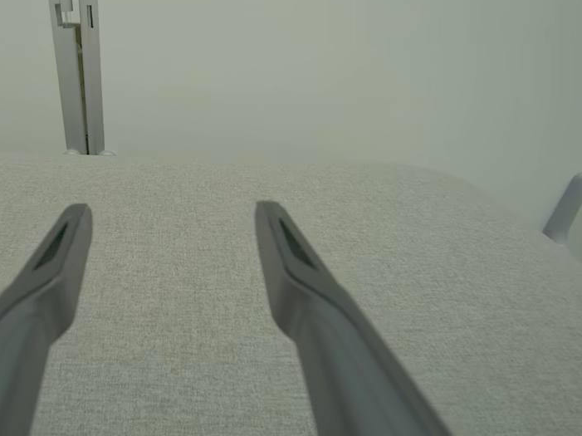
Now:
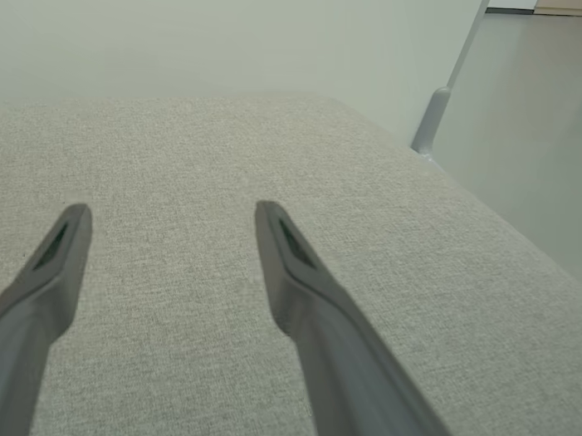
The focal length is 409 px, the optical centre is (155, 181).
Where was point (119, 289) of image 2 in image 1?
[271, 387]
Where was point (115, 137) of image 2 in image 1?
[248, 213]
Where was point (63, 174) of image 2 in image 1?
[202, 249]
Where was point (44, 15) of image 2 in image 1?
[166, 77]
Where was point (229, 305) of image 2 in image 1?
hidden
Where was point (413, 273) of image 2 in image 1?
out of view
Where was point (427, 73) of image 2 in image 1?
[567, 157]
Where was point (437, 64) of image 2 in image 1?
[580, 148]
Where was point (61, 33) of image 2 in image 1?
[179, 95]
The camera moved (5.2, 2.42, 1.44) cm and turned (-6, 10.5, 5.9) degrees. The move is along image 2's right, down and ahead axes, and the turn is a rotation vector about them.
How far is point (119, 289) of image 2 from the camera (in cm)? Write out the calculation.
Match in image 1: (271, 387)
Lens distortion: small
Without the rotation = (271, 387) rotated by (6, -10.5, -5.9) degrees = (207, 321)
Shift in x = 207 - 119 = 88 px
Pixels from centre = 207 - 155 = 52 px
Depth = (focal length * move right - pixels from centre * move ahead) / shift = (409 * 5.2 - 52 * 1.44) / 88 = (2126.8 - 74.88) / 88 = 2051.92 / 88 = 23.3 cm
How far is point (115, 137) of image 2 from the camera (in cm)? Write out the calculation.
Match in image 1: (248, 213)
Lens distortion: small
Without the rotation = (248, 213) rotated by (6, -10.5, -5.9) degrees = (172, 164)
Shift in x = 172 - 115 = 57 px
Pixels from centre = 172 - 155 = 17 px
Depth = (focal length * move right - pixels from centre * move ahead) / shift = (409 * 5.2 - 17 * 1.44) / 57 = (2126.8 - 24.48) / 57 = 2102.32 / 57 = 36.9 cm
